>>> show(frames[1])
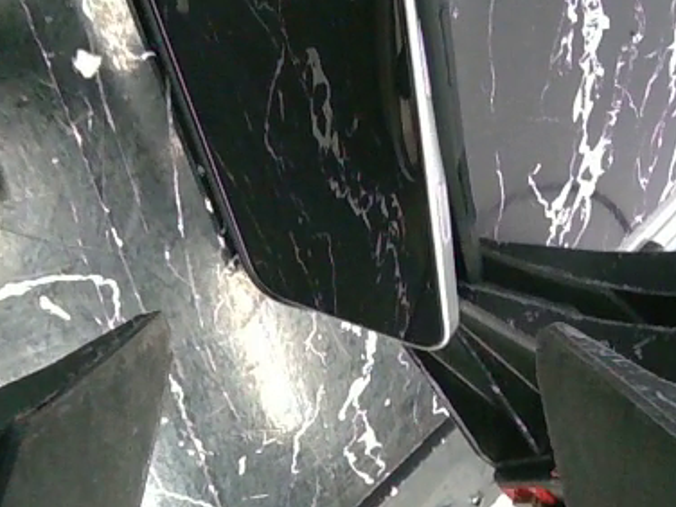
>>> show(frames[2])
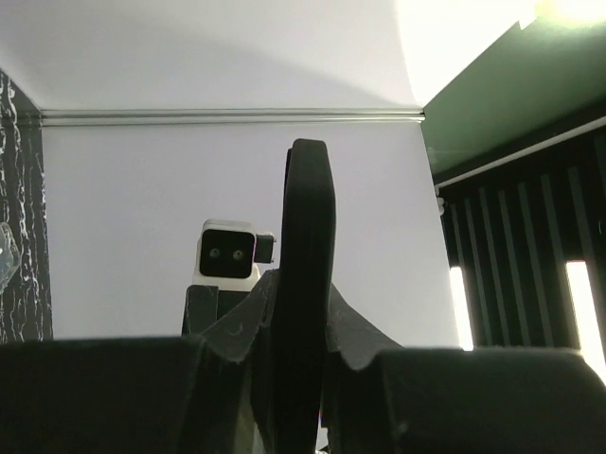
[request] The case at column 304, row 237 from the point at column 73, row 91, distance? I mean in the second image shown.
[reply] 847 millimetres
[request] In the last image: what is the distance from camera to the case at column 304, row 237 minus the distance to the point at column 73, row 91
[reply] -649 millimetres
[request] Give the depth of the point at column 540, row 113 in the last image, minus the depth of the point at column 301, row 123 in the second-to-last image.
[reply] 1536 millimetres
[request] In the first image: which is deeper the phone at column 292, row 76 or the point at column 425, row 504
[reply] the point at column 425, row 504
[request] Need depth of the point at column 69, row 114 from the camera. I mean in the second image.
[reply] 806 millimetres
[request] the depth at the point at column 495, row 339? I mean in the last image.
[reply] 2325 millimetres
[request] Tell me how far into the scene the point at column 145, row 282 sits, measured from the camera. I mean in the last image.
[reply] 810 millimetres
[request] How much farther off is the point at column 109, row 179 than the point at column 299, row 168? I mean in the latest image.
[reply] 726 millimetres
